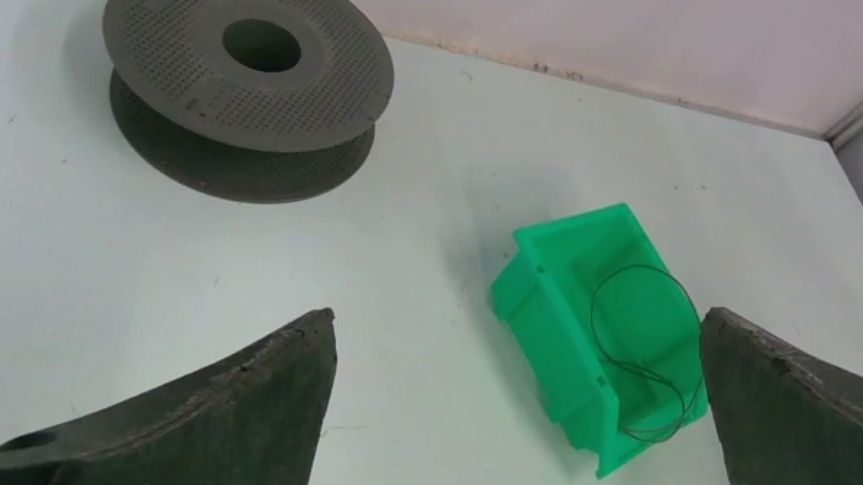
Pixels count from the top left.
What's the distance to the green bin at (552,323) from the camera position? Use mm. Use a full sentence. The distance between the lens and the green bin at (552,323) is 450 millimeters.
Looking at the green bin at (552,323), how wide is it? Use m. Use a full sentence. The green bin at (552,323) is roughly 0.132 meters across.
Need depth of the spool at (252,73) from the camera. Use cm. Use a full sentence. Measured from the camera, the spool at (252,73) is 44.0 centimeters away.
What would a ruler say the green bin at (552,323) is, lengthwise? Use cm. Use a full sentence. The longest side of the green bin at (552,323) is approximately 18.6 centimeters.
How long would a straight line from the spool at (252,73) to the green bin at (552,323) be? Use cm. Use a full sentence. The real-world distance between the spool at (252,73) and the green bin at (552,323) is approximately 27.8 centimeters.
